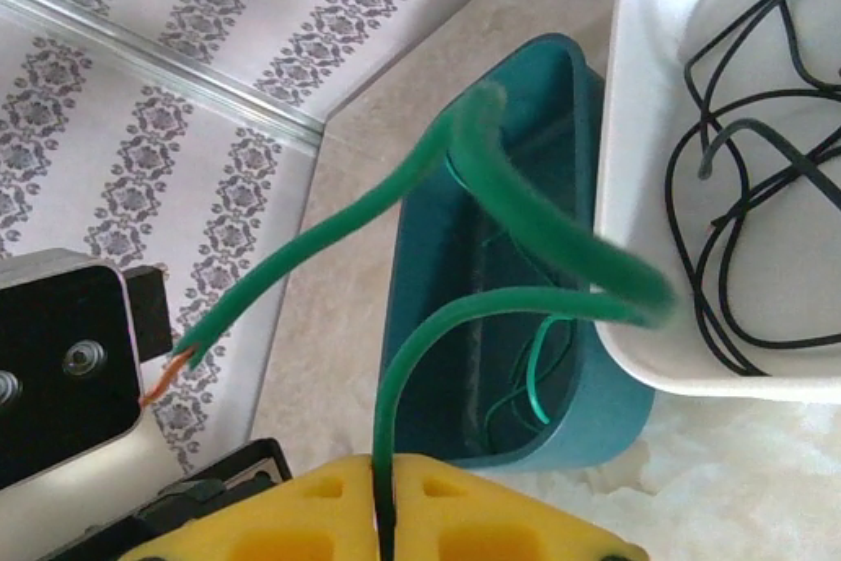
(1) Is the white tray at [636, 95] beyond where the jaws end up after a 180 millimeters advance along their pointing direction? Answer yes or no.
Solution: yes
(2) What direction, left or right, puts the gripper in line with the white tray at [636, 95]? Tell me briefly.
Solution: Should be right.
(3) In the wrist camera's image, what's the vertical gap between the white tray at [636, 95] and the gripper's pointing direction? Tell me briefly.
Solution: 5 millimeters up in the wrist view.
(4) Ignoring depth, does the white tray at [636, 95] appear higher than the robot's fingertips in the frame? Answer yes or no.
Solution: Yes.
